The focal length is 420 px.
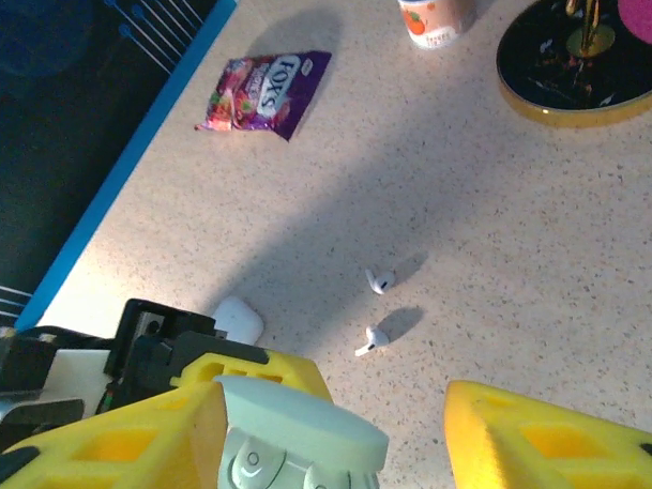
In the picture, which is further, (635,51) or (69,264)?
(69,264)

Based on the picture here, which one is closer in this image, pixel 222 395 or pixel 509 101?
pixel 222 395

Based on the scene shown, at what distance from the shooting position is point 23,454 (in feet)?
0.203

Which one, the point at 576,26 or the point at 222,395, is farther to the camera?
the point at 576,26

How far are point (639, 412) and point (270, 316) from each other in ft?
1.014

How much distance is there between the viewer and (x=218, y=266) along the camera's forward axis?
48.7 centimetres

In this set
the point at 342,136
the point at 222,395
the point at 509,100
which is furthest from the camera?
the point at 342,136

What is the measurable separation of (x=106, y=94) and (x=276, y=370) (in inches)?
25.77

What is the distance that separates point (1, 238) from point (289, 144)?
17.76 inches

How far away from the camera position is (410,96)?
0.456 m

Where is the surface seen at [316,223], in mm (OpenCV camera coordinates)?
(-10, -23, 448)

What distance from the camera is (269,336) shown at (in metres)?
0.420

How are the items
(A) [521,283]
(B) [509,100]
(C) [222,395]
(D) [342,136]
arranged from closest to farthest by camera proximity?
(C) [222,395]
(A) [521,283]
(B) [509,100]
(D) [342,136]

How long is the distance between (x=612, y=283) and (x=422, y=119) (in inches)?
9.26

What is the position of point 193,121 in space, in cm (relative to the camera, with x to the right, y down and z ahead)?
(-19.8, -18.3, 62.4)

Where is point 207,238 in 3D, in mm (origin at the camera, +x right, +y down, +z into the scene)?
(-146, -8, 515)

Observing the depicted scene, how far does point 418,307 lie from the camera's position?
36.3 cm

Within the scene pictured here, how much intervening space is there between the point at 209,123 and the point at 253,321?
285mm

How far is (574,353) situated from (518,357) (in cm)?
3.8

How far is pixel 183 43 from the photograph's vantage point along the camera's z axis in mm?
724

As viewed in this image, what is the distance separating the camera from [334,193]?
45.2 cm

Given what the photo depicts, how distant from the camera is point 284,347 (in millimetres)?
408

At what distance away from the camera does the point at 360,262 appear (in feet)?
1.332
